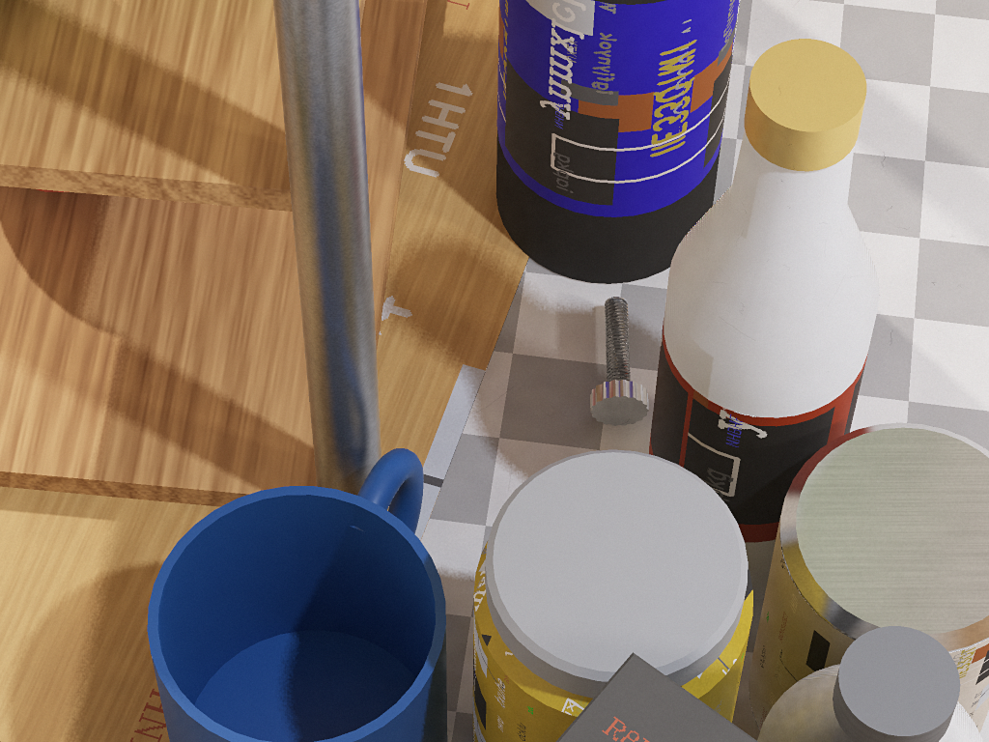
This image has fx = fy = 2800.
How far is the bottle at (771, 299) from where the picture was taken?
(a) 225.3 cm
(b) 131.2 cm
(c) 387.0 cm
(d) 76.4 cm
d

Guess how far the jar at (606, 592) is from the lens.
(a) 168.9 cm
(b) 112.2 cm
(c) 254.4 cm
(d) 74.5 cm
d

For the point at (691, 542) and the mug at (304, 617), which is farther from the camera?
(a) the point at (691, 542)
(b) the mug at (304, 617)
b

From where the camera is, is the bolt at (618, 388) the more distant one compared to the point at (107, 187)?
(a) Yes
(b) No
a

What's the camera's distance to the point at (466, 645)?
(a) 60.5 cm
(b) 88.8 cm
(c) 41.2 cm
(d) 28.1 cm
b

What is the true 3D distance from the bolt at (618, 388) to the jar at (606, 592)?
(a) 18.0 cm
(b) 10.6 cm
a

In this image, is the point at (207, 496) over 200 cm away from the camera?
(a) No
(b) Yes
a

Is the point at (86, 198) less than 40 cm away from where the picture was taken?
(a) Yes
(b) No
b

